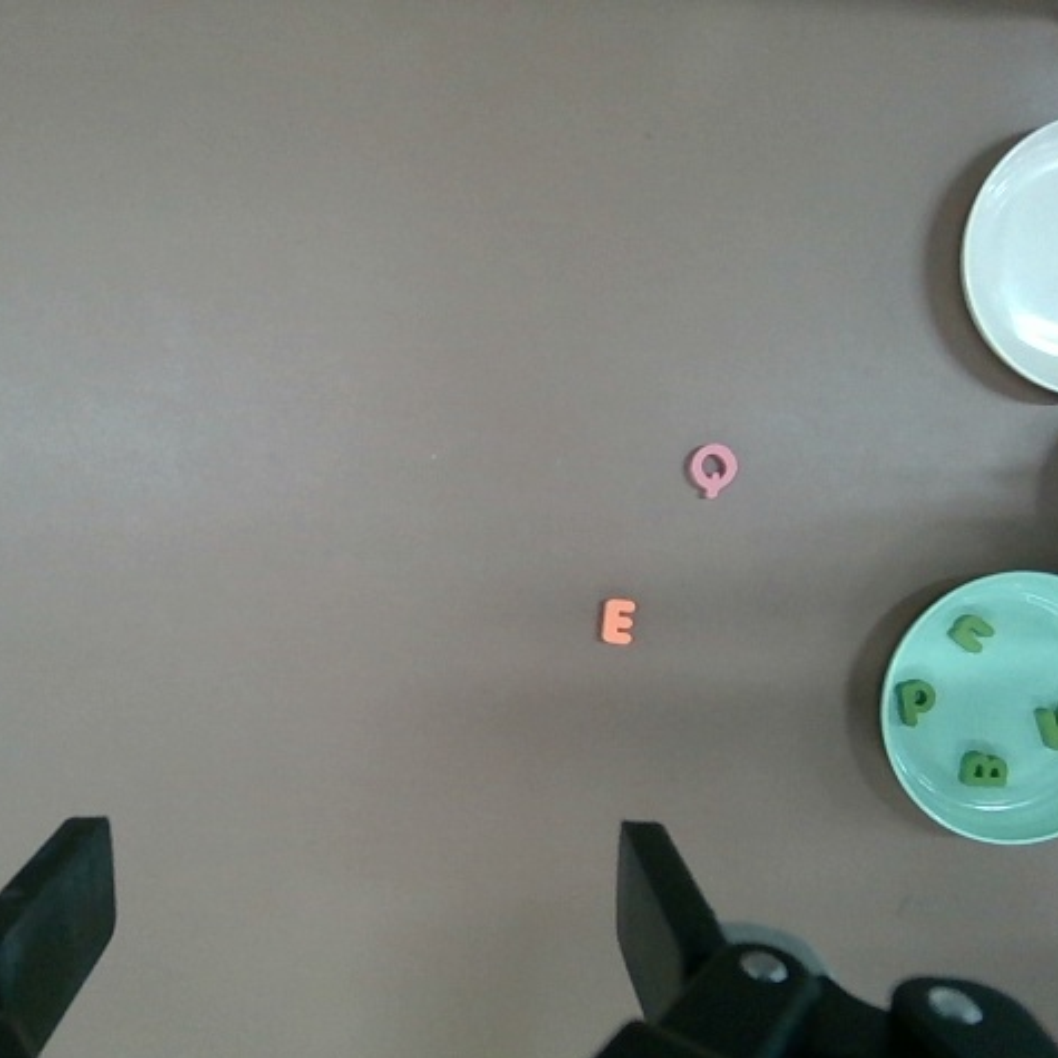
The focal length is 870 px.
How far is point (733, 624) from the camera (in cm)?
63.6
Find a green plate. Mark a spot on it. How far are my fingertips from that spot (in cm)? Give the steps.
Where the fingertips would meet: pixel (365, 870), depth ≈ 16.4 cm
Green plate: pixel (1007, 747), depth ≈ 63.9 cm
Forward = object depth − fingertip depth = 63.9 − 16.4 = 47.5 cm
Right of the fingertips ≈ 45.0 cm
Down from the fingertips ≈ 9.0 cm
Straight-line distance = √(forward² + right² + down²) = √(47.5² + 45.0² + 9.0²) = 66.0 cm
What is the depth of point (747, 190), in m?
0.621
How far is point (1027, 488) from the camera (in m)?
0.634
